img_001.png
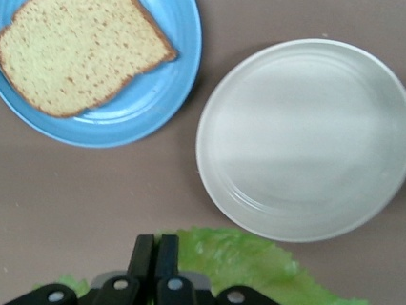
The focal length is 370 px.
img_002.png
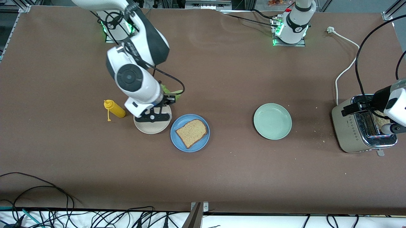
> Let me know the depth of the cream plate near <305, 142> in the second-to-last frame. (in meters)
Looks like 0.365 m.
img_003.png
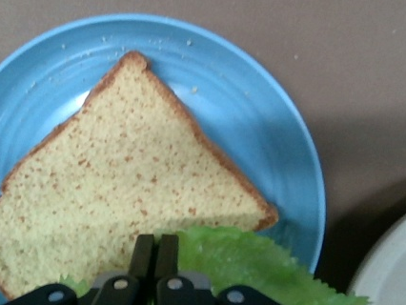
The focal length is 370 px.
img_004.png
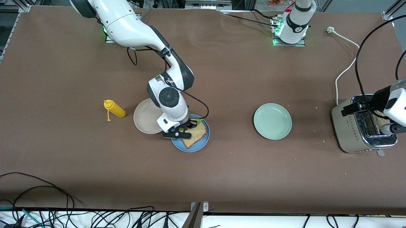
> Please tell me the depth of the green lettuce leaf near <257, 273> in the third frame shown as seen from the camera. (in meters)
Roughly 0.158 m from the viewpoint.
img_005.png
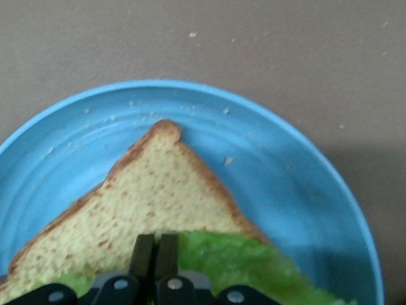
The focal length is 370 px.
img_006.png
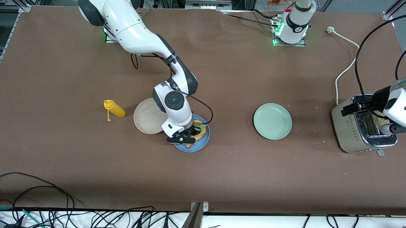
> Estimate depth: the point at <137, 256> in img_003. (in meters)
Depth: 0.141 m.
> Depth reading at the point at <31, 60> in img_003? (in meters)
Looks like 0.185 m.
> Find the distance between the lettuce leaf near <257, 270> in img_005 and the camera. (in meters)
0.155 m, roughly.
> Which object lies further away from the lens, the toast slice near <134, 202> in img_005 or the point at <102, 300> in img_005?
That's the toast slice near <134, 202> in img_005.
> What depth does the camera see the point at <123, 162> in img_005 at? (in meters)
The depth is 0.169 m.
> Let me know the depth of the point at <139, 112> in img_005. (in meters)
That's 0.175 m.
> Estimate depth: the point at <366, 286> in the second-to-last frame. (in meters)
Approximately 0.168 m.
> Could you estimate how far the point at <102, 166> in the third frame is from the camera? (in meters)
The camera is 0.190 m from the point at <102, 166> in the third frame.
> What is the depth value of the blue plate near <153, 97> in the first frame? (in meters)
The depth is 0.343 m.
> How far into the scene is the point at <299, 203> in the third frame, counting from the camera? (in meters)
It's about 0.194 m away.
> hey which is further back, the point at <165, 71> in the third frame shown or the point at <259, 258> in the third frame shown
That's the point at <165, 71> in the third frame shown.
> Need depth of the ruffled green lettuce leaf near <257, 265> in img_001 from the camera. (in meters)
Close to 0.163 m.
